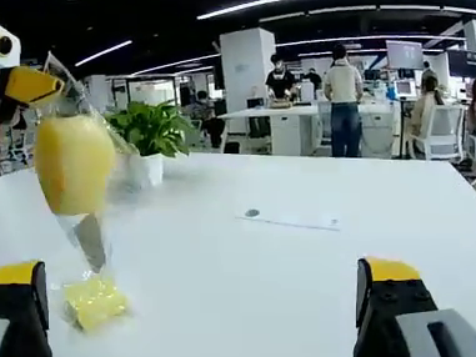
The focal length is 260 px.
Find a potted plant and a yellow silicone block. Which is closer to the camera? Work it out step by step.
Potted plant: at (154, 129), depth ≈ 88.2 cm
Yellow silicone block: at (93, 300), depth ≈ 32.7 cm
Depths: 32.7 < 88.2
Answer: yellow silicone block
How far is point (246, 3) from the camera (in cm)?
372.1
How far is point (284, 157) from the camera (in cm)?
113.3
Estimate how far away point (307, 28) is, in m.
5.590
